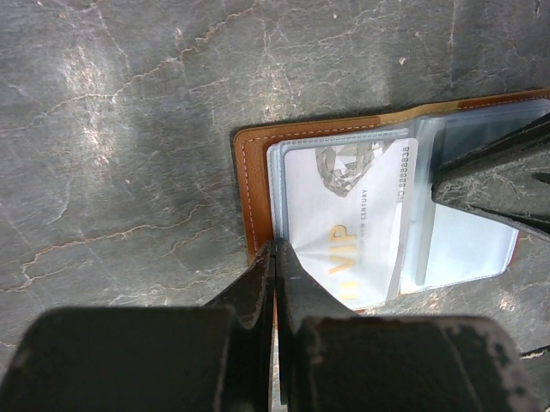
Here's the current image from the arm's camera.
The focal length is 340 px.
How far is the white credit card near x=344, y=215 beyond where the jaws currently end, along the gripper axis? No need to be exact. About 0.01 meters along the axis.
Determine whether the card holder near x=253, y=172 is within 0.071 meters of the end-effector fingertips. yes
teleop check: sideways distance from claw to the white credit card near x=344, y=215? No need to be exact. About 0.03 meters right, I think.
